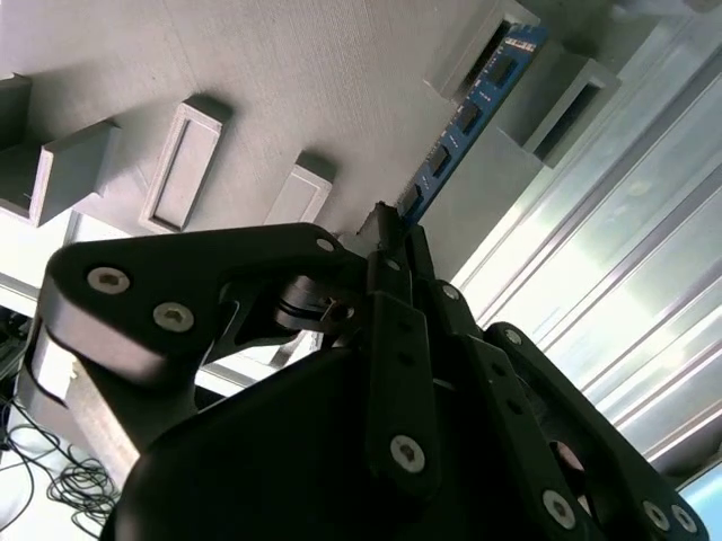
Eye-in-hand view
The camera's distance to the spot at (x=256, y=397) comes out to 7.1 cm.
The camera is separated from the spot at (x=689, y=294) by 22.1 cm.
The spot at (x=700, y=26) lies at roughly 16.2 cm from the camera.
